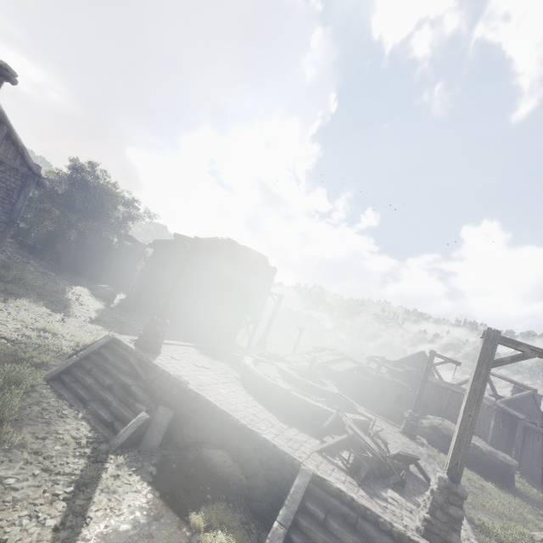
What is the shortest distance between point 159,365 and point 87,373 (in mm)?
2333

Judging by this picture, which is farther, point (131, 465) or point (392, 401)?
point (392, 401)

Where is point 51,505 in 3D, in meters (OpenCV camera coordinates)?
(-3.88, 4.12, 4.79)

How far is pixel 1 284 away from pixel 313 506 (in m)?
19.0

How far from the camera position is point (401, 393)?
27.2 m

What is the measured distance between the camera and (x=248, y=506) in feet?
22.1

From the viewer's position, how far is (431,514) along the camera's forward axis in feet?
19.2

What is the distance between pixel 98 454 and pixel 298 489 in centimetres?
471

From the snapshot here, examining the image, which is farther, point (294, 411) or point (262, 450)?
point (294, 411)

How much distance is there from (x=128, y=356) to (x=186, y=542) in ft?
18.8

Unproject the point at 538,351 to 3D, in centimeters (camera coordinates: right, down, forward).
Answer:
(607, 182, 618)

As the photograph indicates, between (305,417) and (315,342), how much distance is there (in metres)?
68.3

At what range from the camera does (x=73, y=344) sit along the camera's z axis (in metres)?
11.9

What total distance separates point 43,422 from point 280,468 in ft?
19.4

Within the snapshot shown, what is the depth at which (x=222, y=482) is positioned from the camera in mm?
7250

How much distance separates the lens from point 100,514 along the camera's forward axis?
5.00 m

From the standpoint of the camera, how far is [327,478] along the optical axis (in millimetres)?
6285

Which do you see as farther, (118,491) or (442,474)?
(442,474)

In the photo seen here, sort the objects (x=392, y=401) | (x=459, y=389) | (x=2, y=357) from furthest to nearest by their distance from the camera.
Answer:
(x=459, y=389)
(x=392, y=401)
(x=2, y=357)

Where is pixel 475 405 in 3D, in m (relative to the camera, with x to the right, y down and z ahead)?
(4.72, 3.09, 6.29)

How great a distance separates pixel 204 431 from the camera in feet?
24.9

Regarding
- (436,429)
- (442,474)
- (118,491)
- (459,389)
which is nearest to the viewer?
(118,491)

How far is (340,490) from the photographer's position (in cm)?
603
